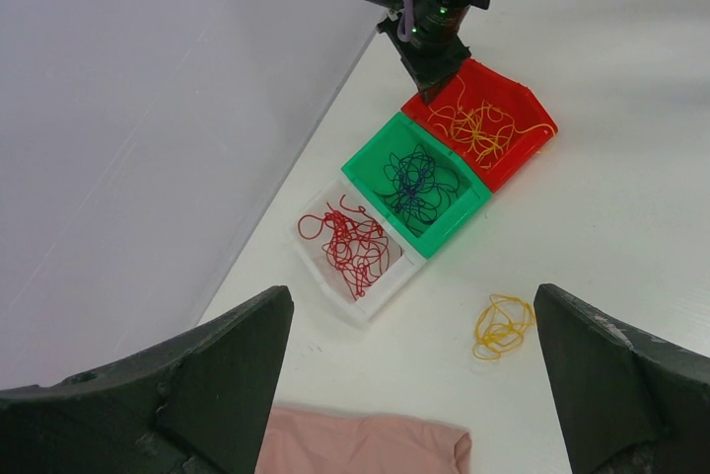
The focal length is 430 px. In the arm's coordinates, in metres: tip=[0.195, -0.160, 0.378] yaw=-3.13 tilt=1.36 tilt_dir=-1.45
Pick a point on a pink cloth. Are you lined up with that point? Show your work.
Pink cloth: pixel (317, 443)
Spot straight below the gripper: (567, 394)
Error right in the image ≈ -0.294 m
Error up in the image ≈ -0.046 m
Image right, in the arm's axes = (cos(yaw), sin(yaw)) = (cos(-3.13), sin(-3.13)) = (-1.000, -0.012)
Image up, in the arm's axes = (-sin(yaw), cos(yaw)) = (0.012, -1.000)
Move = error right × image right + error up × image up = -0.294 × (-1.000, -0.012) + (-0.046) × (0.012, -1.000) = (0.293, 0.050) m
Target = tip + move = (0.195, -0.160) + (0.293, 0.050) = (0.488, -0.110) m
Distance to move = √(0.293² + 0.050²) = 0.297 m
Lined up (within 0.02 m)? 0.297 ≥ 0.02, so no
